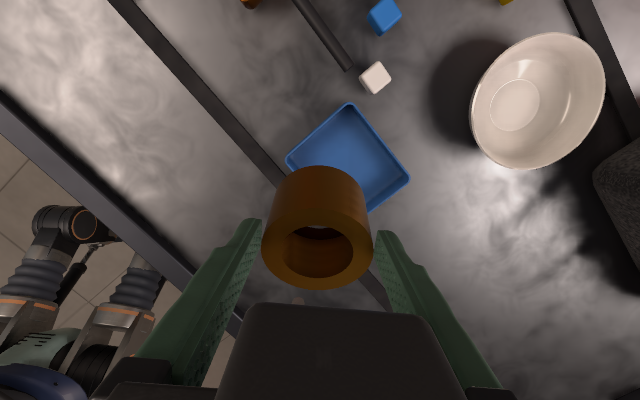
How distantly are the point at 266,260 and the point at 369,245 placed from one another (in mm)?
64

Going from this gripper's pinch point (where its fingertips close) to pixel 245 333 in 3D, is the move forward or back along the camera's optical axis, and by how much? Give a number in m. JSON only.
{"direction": "back", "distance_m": 0.126}

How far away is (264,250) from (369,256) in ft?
0.208

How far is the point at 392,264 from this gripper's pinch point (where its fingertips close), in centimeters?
5.0

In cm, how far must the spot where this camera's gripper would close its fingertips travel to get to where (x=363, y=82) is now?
27.0

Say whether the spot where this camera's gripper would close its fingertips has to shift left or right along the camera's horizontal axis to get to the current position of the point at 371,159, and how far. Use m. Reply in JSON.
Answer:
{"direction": "right", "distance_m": 0.076}

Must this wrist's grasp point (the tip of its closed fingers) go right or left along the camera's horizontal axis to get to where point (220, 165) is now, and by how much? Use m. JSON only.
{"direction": "left", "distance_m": 0.147}

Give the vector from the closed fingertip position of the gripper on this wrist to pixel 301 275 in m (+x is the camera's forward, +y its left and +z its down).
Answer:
(0.016, 0.011, 0.027)

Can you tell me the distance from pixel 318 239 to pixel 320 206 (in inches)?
3.28

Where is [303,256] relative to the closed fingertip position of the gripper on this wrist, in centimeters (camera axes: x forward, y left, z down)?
(4.7, 1.2, 2.1)

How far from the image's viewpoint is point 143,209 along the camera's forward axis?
44.5 cm

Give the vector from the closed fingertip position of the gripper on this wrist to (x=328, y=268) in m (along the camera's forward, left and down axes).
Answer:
(0.038, -0.007, 0.028)

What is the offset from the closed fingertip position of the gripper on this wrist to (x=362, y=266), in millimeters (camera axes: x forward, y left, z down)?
(10, -27, 19)

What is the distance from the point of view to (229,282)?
0.343 ft

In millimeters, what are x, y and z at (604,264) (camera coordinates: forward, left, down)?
(476, -476, 108)

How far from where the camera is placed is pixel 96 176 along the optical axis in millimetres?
428

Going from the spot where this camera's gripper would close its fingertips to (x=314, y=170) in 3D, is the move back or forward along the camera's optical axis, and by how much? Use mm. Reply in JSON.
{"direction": "forward", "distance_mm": 21}

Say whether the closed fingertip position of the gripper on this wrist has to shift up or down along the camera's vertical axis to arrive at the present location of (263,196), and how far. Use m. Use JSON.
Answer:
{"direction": "up", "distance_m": 0.027}

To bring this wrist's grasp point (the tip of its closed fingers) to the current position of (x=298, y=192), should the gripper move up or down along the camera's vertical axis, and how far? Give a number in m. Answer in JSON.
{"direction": "up", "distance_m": 0.026}

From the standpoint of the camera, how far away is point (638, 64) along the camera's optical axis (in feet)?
1.248
